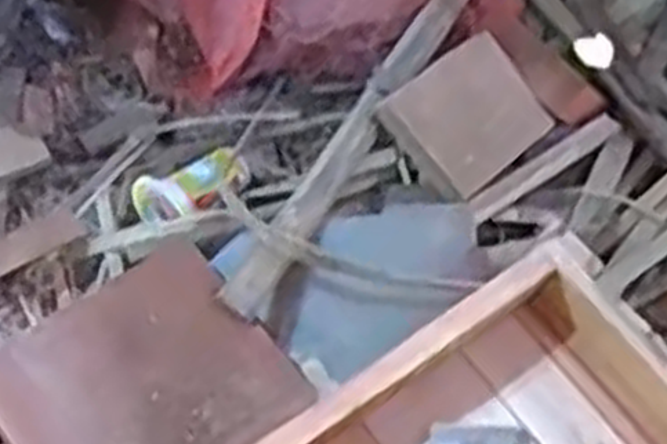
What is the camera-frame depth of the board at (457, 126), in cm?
91.8
